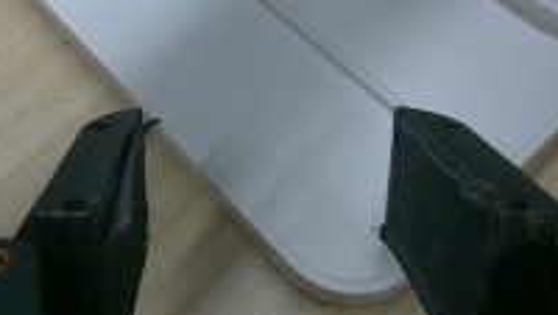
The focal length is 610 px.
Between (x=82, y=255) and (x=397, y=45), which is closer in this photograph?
(x=82, y=255)

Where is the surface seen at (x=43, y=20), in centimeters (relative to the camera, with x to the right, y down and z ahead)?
(-6.4, -3.7, 15.8)

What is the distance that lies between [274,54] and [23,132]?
0.07 meters

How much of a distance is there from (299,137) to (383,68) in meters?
0.03

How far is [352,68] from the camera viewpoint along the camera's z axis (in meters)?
0.15

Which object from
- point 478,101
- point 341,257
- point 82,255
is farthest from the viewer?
point 478,101

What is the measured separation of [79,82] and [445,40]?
9.4 centimetres

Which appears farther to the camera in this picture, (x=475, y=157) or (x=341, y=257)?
(x=341, y=257)

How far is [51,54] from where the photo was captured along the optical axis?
152mm

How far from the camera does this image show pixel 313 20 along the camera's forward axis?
6.30 inches

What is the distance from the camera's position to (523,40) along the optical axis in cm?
15.9

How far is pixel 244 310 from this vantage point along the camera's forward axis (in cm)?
12.5

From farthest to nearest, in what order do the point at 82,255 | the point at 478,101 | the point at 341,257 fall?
1. the point at 478,101
2. the point at 341,257
3. the point at 82,255

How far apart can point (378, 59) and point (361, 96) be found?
1.2 centimetres

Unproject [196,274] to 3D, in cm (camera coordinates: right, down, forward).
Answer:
(-1.8, 2.4, 12.8)

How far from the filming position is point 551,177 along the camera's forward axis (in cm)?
14.2

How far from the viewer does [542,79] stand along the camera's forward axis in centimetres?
15.3

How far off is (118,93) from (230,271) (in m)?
0.05

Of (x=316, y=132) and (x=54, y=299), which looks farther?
(x=316, y=132)

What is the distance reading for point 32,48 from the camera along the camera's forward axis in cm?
15.3

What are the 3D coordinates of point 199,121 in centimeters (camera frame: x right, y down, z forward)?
(-1.9, -0.9, 14.3)

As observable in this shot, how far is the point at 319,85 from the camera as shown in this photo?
0.15 metres

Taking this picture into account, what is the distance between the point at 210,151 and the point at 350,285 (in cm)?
4.2
